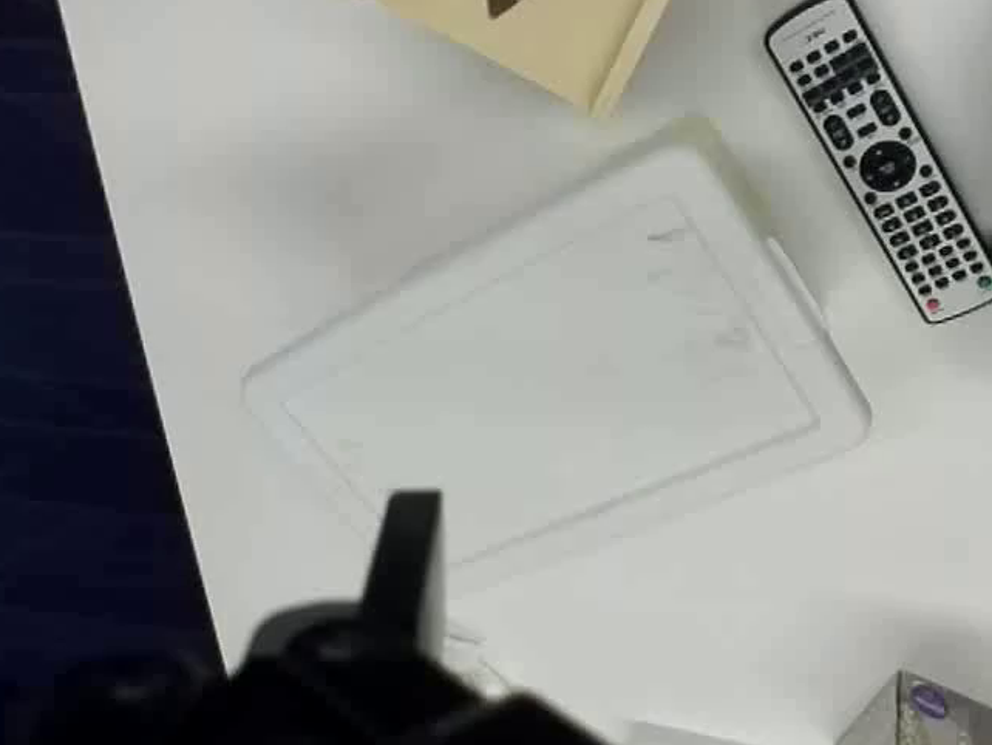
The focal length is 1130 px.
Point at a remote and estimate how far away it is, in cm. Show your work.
Position in the image: (822, 48)
Opposite edges: (799, 7), (970, 311)
Span in the image = √((970 - 799)² + (311 - 7)²) = 349 px
Physical span ≈ 20.1 cm
Distance = focal length × physical span / span in the image = 1130 × 20.1 / 349 = 65.1 cm
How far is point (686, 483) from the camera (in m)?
0.654
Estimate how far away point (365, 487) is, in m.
0.717
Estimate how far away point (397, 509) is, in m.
0.145
